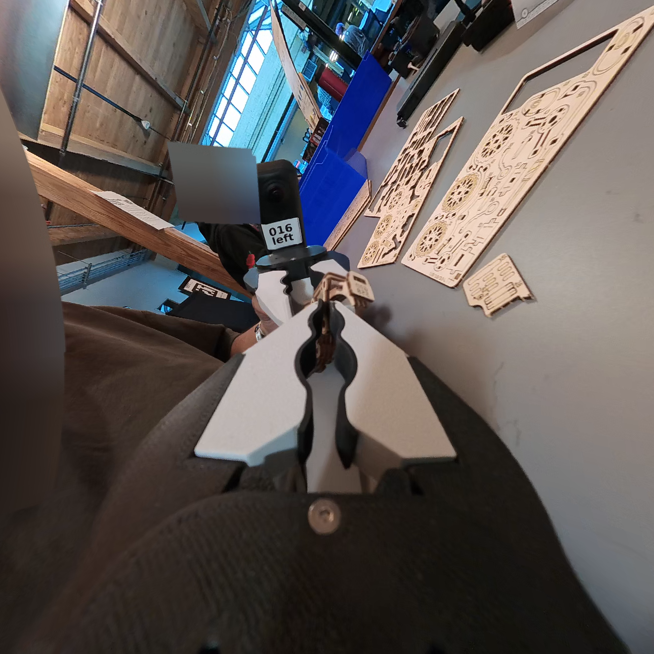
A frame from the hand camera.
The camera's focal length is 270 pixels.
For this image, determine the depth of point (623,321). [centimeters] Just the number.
9.7
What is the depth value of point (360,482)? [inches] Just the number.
7.0
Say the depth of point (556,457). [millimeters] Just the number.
97
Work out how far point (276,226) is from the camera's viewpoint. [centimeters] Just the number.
27.8
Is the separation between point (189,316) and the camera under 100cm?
no
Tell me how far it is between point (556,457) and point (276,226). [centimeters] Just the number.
26.9
